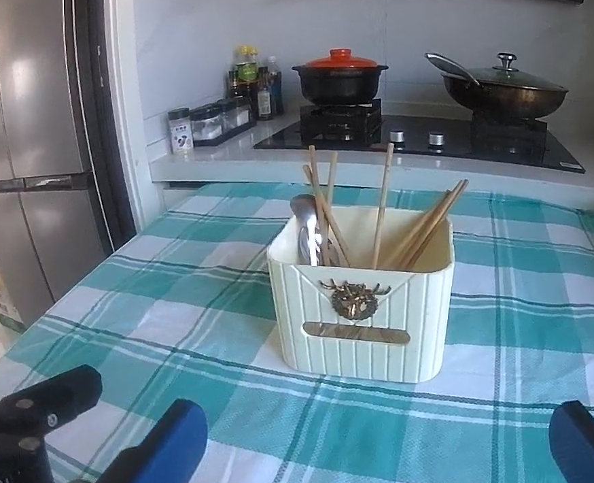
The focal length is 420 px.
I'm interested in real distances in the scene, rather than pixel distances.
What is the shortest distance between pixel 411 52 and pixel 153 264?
1011 mm

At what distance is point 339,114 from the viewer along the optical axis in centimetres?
104.7

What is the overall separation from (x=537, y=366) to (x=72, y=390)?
0.402 meters

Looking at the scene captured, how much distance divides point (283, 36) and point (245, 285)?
105.6 cm

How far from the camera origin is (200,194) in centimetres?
89.4

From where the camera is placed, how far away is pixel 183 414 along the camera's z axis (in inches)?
4.33

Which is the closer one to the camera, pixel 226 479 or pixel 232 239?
pixel 226 479

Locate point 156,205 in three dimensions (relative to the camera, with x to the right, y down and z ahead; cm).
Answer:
(-36.2, -9.5, 103.1)

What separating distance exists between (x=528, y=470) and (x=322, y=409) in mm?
190

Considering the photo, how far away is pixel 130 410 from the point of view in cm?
37.4

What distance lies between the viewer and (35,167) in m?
1.088

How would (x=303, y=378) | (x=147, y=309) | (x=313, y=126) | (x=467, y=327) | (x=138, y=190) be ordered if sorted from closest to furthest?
1. (x=303, y=378)
2. (x=467, y=327)
3. (x=147, y=309)
4. (x=138, y=190)
5. (x=313, y=126)

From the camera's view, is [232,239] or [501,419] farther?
[232,239]

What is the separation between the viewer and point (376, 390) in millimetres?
370

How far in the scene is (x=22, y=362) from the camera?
1.466 feet

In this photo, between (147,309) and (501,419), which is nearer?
(501,419)

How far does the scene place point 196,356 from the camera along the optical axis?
0.440m

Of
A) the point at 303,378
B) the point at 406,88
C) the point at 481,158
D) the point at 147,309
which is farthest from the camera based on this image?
the point at 406,88

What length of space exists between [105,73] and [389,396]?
0.896m

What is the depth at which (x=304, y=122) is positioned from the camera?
106.1 cm

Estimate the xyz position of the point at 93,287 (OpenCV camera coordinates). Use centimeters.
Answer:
(-32.0, 6.3, 59.4)

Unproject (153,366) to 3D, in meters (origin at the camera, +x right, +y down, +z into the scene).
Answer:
(-0.164, 0.133, 0.432)

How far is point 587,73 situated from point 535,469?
1230 millimetres
